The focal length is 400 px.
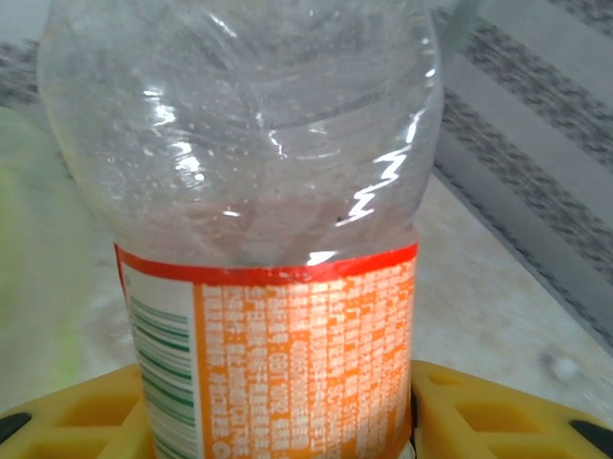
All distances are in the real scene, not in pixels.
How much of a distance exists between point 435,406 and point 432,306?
0.552 m

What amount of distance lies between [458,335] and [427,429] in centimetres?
54.7

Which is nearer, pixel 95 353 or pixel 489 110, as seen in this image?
pixel 95 353

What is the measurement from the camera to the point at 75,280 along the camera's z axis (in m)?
0.486

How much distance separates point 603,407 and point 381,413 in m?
0.667

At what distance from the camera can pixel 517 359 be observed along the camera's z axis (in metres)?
0.568

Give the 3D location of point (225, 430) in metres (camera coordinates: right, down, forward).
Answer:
(-0.011, 0.026, 0.052)

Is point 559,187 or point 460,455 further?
point 559,187

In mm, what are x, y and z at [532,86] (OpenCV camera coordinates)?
(364, -231, 646)

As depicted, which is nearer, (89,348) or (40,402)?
(40,402)

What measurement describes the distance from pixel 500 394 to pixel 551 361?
2.029 feet

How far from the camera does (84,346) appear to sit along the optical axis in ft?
1.463

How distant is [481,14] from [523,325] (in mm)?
513

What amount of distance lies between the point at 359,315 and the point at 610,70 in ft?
2.262

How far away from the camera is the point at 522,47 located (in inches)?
25.18

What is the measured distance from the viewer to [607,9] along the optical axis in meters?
0.538

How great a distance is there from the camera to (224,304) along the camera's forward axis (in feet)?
0.166

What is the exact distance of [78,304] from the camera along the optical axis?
47.2cm

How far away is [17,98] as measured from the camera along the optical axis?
16.20 inches

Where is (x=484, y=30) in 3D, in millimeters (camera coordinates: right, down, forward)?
(302, -338, 680)

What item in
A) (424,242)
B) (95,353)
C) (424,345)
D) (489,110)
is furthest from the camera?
(489,110)

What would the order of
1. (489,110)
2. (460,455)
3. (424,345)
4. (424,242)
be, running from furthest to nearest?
(489,110), (424,242), (424,345), (460,455)

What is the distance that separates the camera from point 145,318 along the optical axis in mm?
55
